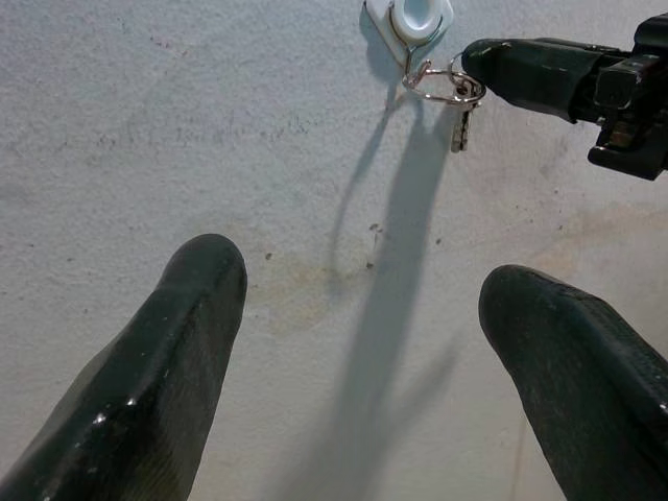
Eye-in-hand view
Q1. distance the surface at (234, 233) and the surface at (387, 348)
Use a full sentence.
A1. The 3D distance between the surface at (234, 233) and the surface at (387, 348) comes to 0.138 meters.

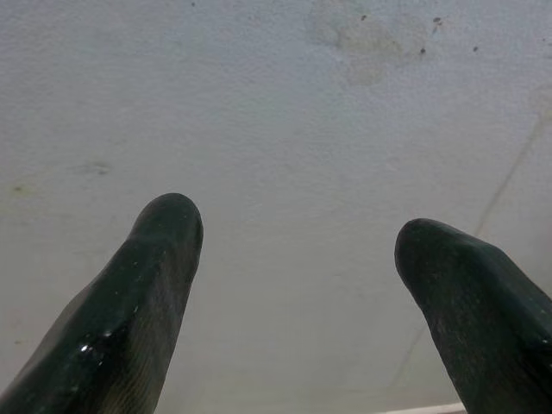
Q2. distance the surface at (37, 220) and the surface at (47, 122)
Use a full sentence.
A2. The 3D distance between the surface at (37, 220) and the surface at (47, 122) comes to 0.114 meters.

